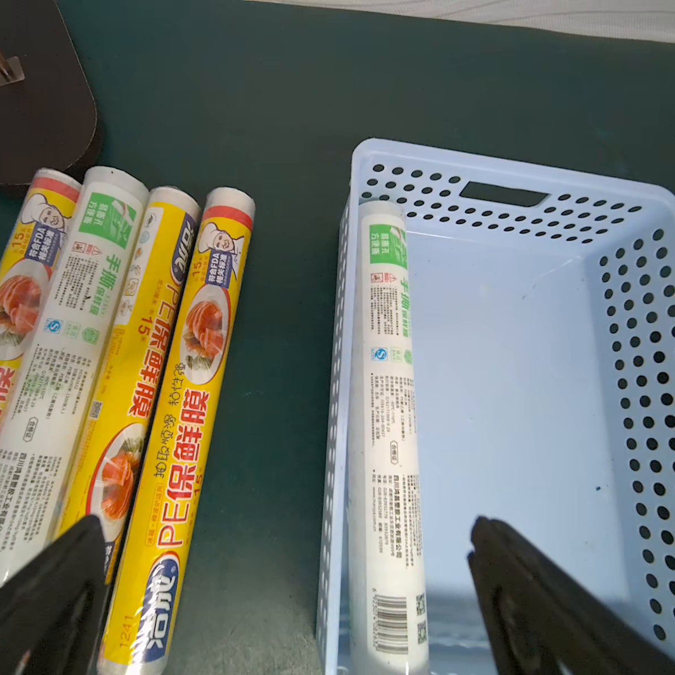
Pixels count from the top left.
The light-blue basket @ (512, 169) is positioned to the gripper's right.
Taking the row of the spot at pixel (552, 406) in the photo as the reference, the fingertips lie below it.
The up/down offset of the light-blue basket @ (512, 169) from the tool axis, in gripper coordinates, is 6.2 centimeters up.
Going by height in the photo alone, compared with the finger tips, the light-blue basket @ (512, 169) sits higher.
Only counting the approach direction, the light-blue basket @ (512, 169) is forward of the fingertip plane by 22.5 centimeters.
